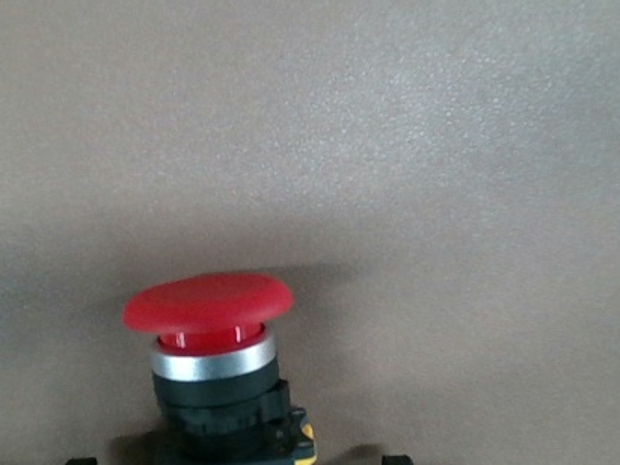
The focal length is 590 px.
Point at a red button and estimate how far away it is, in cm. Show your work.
Pixel: (208, 304)
Opposite edges: (124, 314), (282, 314)
Span in pixels = 282 - 124 = 158 px
Real span: about 3.6 cm
Distance = focal length * real span / span in pixels = 590 * 3.6 / 158 = 13.4 cm
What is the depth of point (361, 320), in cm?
15.4
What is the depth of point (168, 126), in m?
0.15
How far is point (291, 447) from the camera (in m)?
0.13
